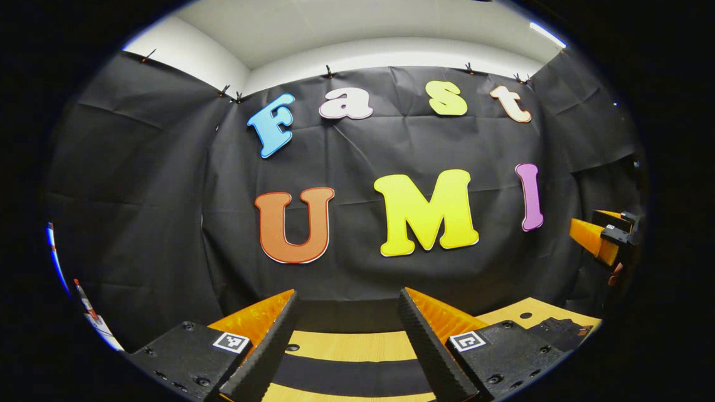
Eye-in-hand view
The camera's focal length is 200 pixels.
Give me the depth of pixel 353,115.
0.645 meters
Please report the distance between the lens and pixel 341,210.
0.587 meters
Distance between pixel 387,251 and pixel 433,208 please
0.194 meters
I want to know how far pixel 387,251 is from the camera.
0.542 meters
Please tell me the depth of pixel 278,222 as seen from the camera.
0.595 meters
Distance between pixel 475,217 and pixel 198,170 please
0.997 meters
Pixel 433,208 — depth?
0.550 meters
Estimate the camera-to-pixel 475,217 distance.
0.532 meters
